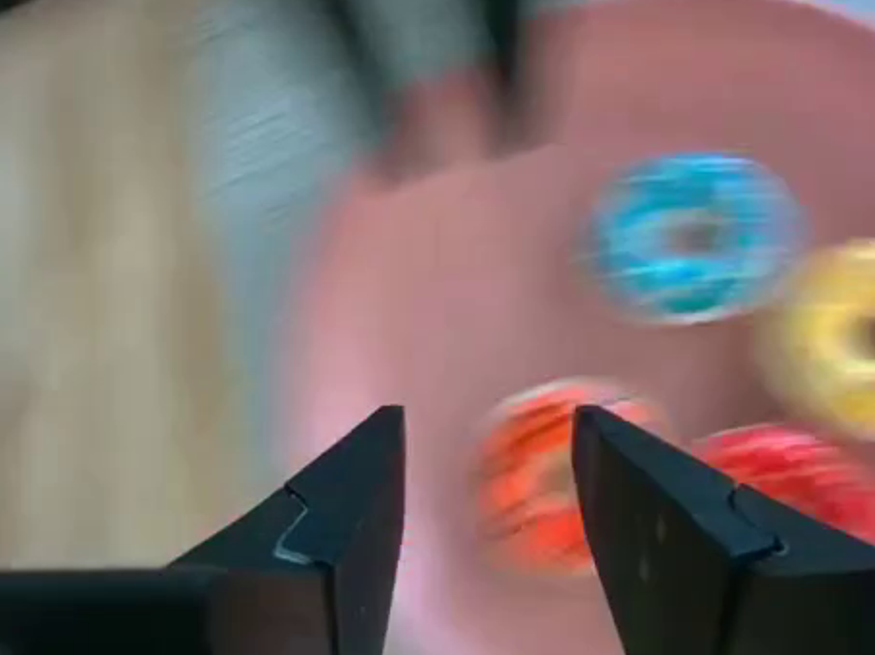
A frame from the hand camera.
camera depth of the orange donut near column 539, row 470 - 15.9 centimeters
end effector lateral offset to the orange donut near column 539, row 470 - right by 1.4 centimeters
